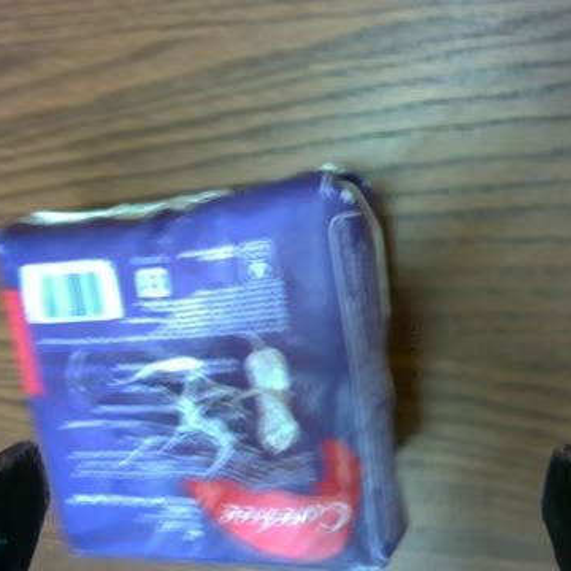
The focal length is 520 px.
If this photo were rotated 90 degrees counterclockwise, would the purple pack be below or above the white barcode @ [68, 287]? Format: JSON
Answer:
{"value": "above"}
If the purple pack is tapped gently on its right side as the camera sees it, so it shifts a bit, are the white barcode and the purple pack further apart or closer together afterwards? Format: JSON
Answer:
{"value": "closer together"}
